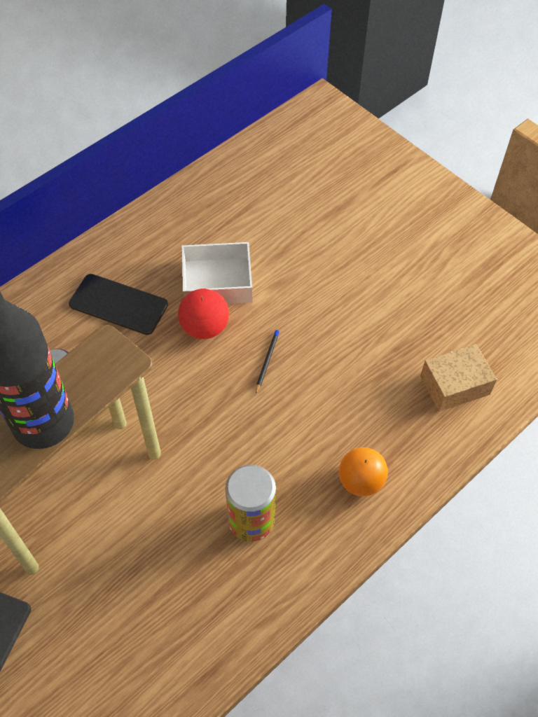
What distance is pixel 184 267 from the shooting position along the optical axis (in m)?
1.447

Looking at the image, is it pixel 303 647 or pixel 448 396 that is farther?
pixel 303 647

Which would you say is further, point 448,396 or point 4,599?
point 448,396

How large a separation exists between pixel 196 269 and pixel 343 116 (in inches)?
17.85

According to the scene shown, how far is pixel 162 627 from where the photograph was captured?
1.171 metres

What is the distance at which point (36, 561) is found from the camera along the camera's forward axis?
3.940 feet

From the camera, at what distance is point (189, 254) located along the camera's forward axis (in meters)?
1.472

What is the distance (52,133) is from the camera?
2745 millimetres

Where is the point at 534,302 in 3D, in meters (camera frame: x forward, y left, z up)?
(1.450, -0.438, 0.092)

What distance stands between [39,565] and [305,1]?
6.266 ft

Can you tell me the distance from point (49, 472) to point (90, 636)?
0.251 m

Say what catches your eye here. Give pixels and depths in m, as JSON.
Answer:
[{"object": "box", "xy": [457, 377], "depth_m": 1.319}, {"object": "can", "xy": [251, 502], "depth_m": 1.134}]

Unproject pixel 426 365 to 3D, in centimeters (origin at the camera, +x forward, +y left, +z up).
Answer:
(133.5, -23.9, -1.0)

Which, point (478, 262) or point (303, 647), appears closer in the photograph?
point (478, 262)

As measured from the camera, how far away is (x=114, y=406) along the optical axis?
126.3cm

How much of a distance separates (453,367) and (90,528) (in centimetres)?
58.5

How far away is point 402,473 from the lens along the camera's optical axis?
4.228 feet

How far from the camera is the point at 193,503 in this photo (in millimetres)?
1263
